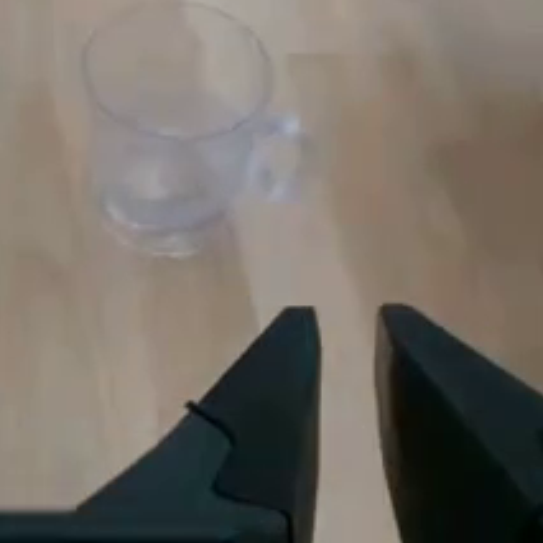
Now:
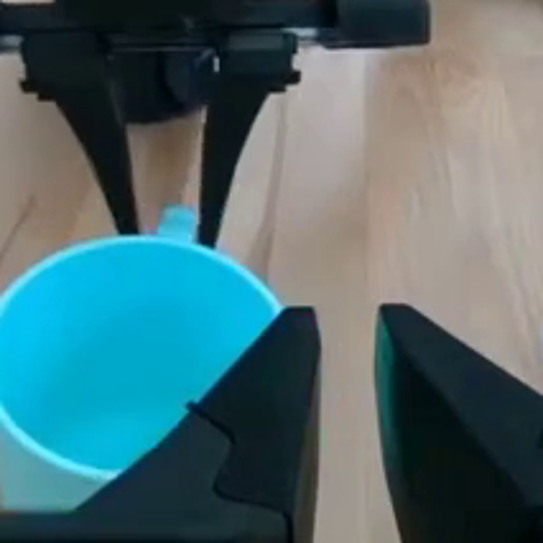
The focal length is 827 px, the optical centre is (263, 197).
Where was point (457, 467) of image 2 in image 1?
on the gripper
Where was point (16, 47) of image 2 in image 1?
out of view
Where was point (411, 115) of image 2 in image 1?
out of view
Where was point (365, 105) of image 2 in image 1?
out of view
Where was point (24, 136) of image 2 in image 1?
out of view
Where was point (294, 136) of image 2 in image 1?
out of view
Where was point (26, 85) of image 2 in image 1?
out of view
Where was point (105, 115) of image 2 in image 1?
out of view
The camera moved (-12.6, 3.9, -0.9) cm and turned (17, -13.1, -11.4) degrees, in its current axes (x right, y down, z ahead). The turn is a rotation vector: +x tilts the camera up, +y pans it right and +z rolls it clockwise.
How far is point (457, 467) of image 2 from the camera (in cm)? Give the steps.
Same point in image 1: it moves with the camera, so can't triangulate
Estimated depth ≈ 7.2 cm
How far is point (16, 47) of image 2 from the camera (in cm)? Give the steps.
Same point in image 1: out of view, so can't triangulate
Estimated depth ≈ 28.0 cm
